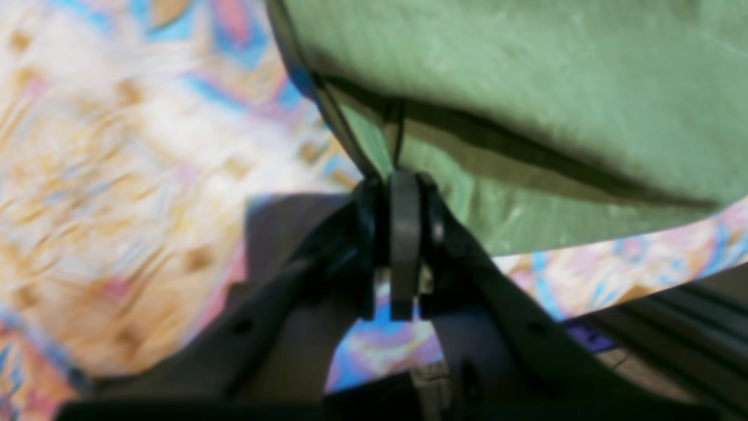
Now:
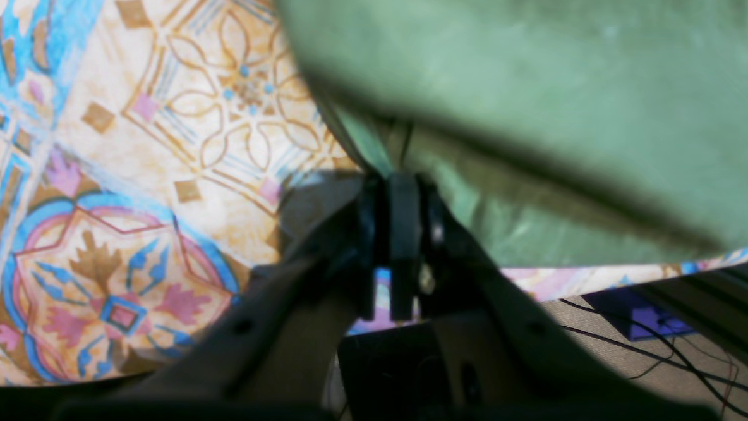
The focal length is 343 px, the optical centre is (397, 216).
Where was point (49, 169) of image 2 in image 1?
out of view
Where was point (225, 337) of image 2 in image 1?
on the gripper
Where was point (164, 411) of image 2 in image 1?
on the gripper
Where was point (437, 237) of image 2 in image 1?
on the gripper
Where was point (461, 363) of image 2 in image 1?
on the gripper
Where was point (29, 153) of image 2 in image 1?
out of view
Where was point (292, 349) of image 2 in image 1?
on the gripper
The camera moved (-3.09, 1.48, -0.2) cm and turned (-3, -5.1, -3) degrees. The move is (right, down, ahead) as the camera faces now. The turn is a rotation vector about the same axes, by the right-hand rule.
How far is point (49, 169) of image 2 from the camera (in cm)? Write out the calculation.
In image 1: out of view, so can't triangulate
Depth by eye ≈ 10.9 cm
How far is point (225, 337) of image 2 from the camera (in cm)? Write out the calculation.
In image 1: it moves with the camera, so can't triangulate
Depth by eye ≈ 6.0 cm
